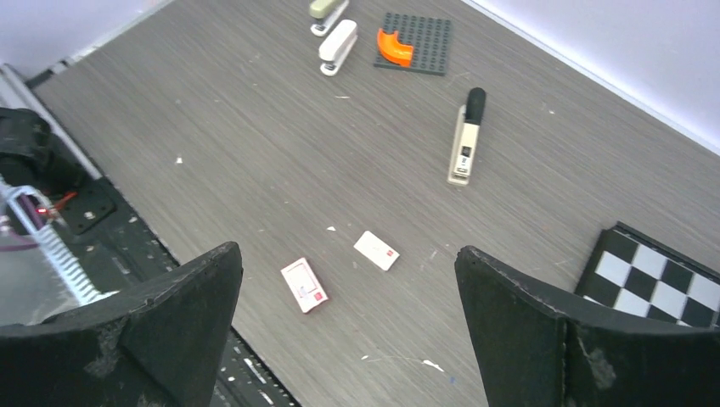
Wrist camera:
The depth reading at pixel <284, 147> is 0.604 metres.
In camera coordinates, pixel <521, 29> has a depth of 0.683 metres.
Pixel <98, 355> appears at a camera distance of 0.066 metres.
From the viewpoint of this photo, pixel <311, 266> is 0.529 metres away.
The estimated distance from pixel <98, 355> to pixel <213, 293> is 0.052 metres.
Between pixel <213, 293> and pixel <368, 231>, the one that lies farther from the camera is pixel <368, 231>.
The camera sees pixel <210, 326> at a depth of 0.116 metres.
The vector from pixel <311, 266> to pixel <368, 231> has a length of 0.098 metres.
